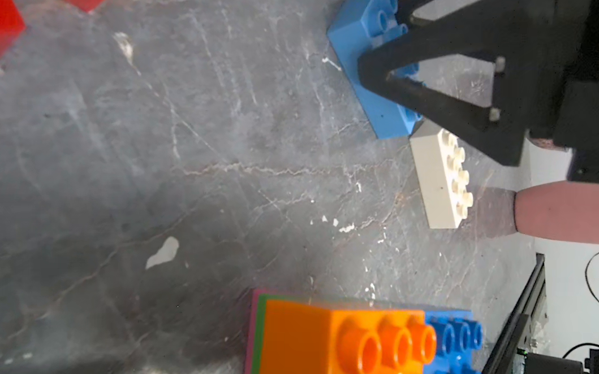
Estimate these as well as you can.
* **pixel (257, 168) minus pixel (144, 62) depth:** 32 mm
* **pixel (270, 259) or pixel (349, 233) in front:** pixel (270, 259)
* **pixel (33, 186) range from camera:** 85 mm
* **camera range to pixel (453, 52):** 151 mm
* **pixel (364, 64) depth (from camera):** 180 mm
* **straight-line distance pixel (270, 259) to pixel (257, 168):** 32 mm
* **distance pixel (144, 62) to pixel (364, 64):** 105 mm
